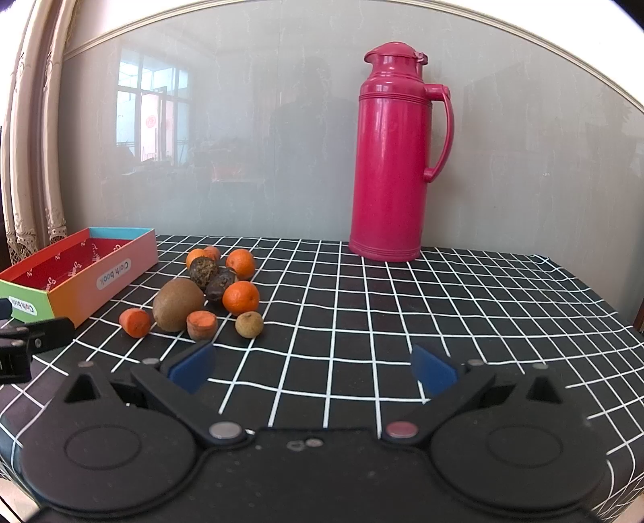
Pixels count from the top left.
Q: How far is the surface at column 448, row 176 from me, looking through this camera?
A: It's 54.9 cm away.
Q: How far is the surface at column 119, row 221 from me, looking through this camera?
A: It's 63.7 cm away.
Q: How far is the surface at column 507, row 328 from me, looking through this camera?
A: It's 31.1 cm away.
Q: How far is the surface at column 531, row 381 from me, looking through this camera?
A: It's 6.6 cm away.
Q: How far is the surface at column 176, row 75 from me, looking through this camera?
A: It's 50.0 cm away.
